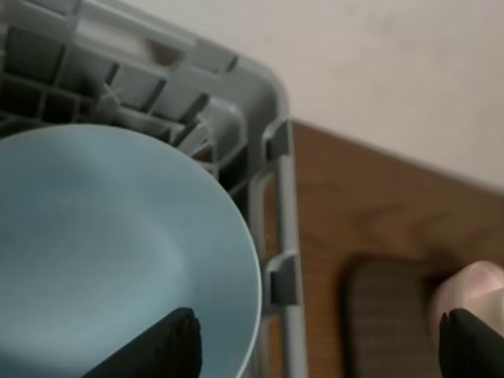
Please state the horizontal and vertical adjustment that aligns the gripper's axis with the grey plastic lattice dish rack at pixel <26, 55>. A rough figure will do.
18 cm left, 3 cm up

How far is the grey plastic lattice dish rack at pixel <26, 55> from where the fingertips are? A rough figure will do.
~27 cm

